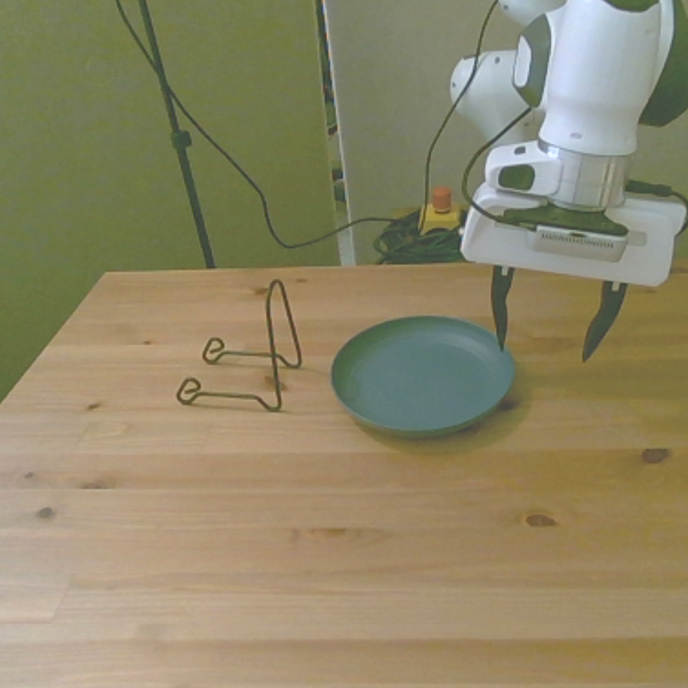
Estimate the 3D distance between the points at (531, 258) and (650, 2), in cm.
23.6
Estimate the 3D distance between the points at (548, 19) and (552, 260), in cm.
21.8
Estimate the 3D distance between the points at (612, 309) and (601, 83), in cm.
22.5
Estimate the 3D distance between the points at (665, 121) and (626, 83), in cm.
13.7
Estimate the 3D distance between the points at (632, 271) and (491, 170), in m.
0.166
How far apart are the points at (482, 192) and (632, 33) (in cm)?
18.1
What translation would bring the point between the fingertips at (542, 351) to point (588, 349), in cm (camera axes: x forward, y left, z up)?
-2.0, -4.3, 0.3
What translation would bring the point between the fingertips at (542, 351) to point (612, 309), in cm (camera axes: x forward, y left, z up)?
-4.4, -6.1, 4.3
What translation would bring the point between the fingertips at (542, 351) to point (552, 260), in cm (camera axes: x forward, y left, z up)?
-6.9, 0.3, 9.0
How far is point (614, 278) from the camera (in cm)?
68.1
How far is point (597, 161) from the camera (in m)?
0.605
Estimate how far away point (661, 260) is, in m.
0.666
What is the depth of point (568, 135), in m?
0.606
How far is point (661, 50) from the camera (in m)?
0.656
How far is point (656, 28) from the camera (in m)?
0.571
